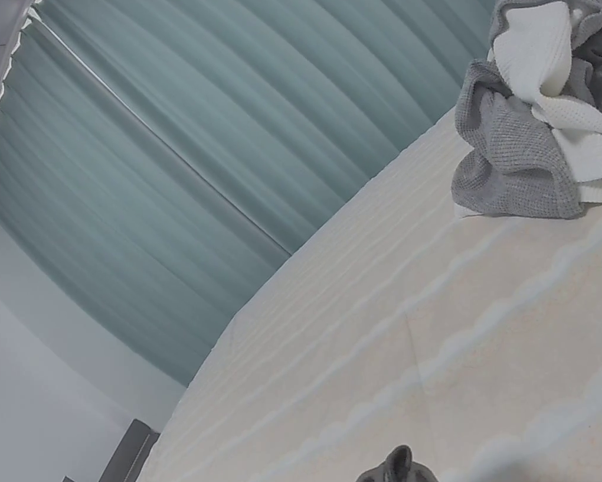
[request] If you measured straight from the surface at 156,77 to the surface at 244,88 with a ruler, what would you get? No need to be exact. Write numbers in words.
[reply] fifty centimetres
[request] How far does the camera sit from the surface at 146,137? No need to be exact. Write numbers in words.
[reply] one hundred sixty-nine centimetres
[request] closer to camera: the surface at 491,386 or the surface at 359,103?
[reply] the surface at 491,386
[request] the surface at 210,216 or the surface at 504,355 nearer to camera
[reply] the surface at 504,355
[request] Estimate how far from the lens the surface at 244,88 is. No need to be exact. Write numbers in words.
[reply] one hundred forty-seven centimetres
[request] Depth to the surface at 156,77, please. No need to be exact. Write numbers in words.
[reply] one hundred fifty-four centimetres
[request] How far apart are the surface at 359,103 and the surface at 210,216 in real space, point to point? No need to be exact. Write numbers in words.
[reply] ninety-seven centimetres
